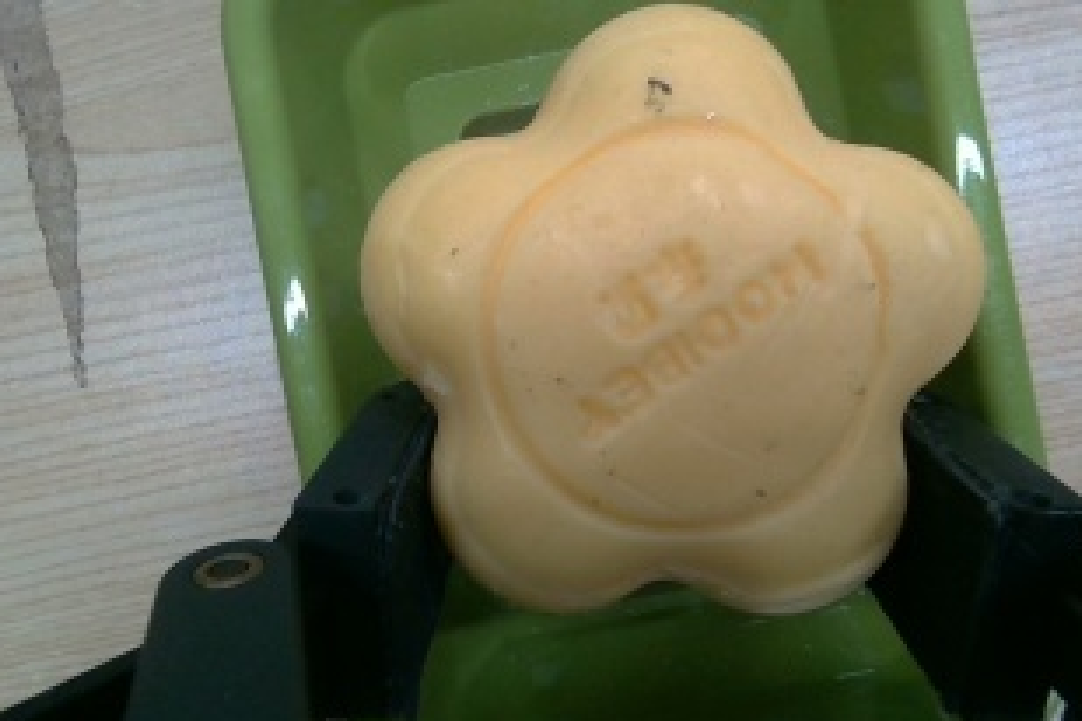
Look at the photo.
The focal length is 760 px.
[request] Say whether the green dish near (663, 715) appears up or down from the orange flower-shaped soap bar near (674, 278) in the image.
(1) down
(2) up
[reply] (1) down
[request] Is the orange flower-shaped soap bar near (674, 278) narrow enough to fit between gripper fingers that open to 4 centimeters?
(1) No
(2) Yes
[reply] (1) No
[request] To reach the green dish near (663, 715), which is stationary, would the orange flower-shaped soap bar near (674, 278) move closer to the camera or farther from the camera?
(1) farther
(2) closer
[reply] (1) farther
